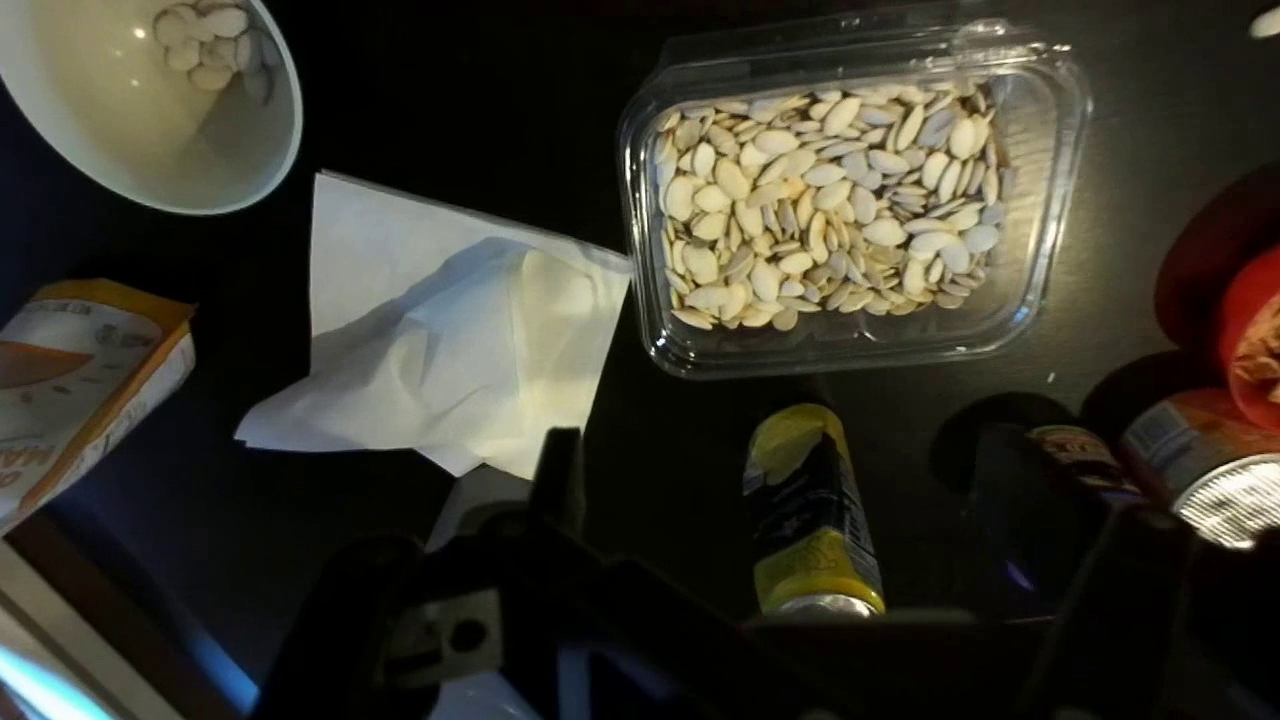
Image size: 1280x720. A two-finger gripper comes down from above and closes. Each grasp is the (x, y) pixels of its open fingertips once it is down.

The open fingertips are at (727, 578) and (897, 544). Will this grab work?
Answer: Yes

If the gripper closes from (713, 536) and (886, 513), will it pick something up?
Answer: No

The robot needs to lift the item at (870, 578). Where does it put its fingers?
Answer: [[726, 565], [905, 551]]

